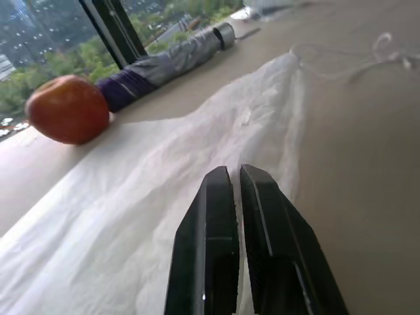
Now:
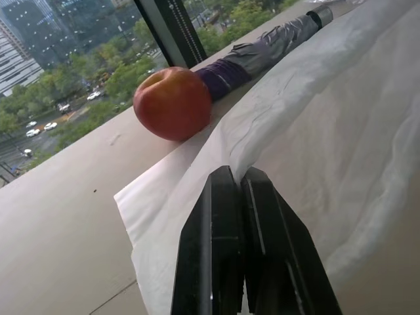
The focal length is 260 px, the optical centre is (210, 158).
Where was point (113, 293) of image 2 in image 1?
out of view
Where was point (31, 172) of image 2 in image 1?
out of view
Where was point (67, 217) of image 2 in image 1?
out of view
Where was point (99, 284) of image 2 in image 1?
out of view
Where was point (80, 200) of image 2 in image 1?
out of view
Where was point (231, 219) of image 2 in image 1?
on the gripper
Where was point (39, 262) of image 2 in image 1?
out of view
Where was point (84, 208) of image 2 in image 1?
out of view
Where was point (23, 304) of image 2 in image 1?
out of view
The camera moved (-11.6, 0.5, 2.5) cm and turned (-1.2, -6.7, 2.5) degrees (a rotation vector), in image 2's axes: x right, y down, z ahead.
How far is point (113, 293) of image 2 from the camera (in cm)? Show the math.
Match in image 1: out of view, so can't triangulate
Depth by eye: about 19.5 cm
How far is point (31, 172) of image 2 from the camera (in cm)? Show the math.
Match in image 1: out of view, so can't triangulate
Depth by eye: about 49.2 cm
